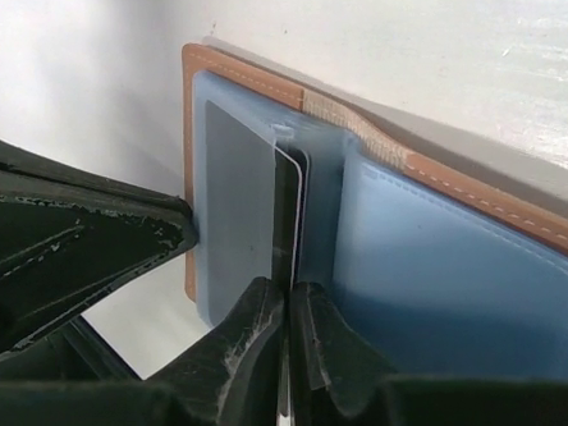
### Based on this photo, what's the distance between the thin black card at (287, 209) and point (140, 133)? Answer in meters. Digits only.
0.125

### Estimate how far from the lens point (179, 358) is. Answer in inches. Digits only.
3.5

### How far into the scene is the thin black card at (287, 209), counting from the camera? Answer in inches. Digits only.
5.8

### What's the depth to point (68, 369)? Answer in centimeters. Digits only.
38.3

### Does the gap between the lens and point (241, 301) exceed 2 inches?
Yes

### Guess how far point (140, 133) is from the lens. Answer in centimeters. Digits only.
24.7

